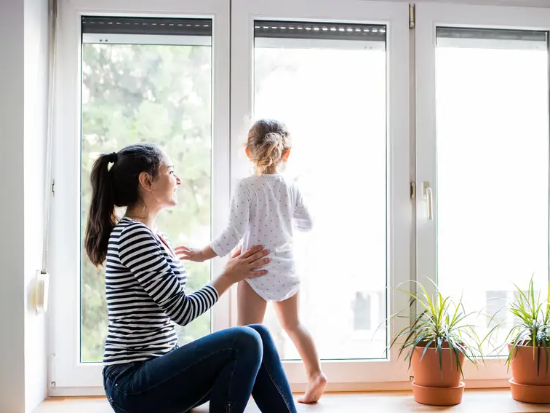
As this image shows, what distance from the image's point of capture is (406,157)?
2314 millimetres

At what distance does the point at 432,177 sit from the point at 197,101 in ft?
3.18

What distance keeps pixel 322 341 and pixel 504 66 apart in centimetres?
134

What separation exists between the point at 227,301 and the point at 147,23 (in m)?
1.11

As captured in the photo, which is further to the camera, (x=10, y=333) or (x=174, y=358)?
(x=10, y=333)

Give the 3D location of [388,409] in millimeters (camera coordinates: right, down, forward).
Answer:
(402, 716, 2061)

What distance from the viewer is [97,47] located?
2.30 meters

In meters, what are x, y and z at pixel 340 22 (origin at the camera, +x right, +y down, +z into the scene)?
(0.26, -0.73, 2.32)

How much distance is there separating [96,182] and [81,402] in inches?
34.7

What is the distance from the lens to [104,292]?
2.27 metres

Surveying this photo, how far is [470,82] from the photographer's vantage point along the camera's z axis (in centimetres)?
236

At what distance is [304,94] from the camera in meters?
2.32

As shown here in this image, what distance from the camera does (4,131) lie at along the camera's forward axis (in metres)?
2.02

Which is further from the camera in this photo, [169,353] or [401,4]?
[401,4]

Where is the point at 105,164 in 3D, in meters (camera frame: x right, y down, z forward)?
(-0.51, -0.13, 1.82)

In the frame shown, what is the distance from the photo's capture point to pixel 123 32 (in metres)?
2.30

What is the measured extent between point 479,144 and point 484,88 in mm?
231

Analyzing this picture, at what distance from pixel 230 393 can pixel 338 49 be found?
139 cm

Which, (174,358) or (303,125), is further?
(303,125)

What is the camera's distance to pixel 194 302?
175cm

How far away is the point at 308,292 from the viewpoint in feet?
7.59
